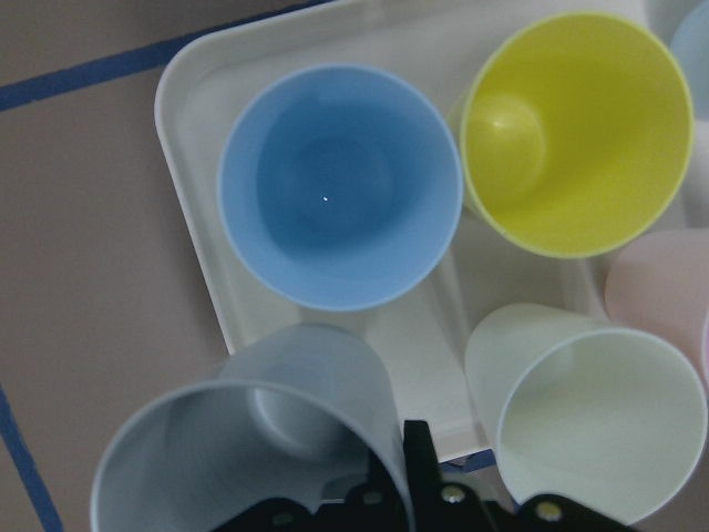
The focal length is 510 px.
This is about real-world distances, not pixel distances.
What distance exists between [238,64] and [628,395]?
0.707 ft

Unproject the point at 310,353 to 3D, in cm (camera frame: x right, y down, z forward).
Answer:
(-1.5, 2.7, 16.3)

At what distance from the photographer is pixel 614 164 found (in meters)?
0.190

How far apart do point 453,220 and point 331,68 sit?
58 mm

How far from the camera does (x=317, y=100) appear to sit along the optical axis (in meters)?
0.175

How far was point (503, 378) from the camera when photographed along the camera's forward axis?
0.603 ft

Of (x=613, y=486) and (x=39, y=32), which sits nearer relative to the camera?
(x=613, y=486)

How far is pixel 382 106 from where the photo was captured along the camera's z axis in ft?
0.563

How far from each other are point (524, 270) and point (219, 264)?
0.146m

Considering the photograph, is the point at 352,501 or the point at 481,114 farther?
the point at 481,114

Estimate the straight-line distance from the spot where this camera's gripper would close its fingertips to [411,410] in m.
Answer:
0.103

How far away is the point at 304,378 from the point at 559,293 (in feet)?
0.540

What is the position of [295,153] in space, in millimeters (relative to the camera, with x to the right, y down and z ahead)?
(-28, -51, 227)

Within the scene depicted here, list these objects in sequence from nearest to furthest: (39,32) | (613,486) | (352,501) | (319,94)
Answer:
(352,501) → (319,94) → (613,486) → (39,32)

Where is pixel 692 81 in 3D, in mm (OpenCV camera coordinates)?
(149, -83, 227)

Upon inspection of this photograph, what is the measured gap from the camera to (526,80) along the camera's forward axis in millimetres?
210

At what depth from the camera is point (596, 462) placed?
204mm

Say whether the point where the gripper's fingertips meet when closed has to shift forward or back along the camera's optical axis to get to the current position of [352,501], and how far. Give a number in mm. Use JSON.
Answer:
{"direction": "back", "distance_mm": 48}

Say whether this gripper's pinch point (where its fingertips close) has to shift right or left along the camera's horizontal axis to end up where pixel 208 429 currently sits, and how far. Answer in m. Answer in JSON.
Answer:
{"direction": "left", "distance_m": 0.064}

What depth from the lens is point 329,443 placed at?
0.205 meters

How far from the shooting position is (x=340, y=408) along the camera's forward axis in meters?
0.126

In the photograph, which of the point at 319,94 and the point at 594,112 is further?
the point at 594,112

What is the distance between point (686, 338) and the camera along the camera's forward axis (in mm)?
183

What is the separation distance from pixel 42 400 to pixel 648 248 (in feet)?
0.958

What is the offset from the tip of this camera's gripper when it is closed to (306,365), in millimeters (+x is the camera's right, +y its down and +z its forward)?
(-27, -30, -13)

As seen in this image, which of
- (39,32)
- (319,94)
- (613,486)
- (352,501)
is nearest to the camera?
(352,501)

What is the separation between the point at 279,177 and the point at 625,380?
0.169 metres
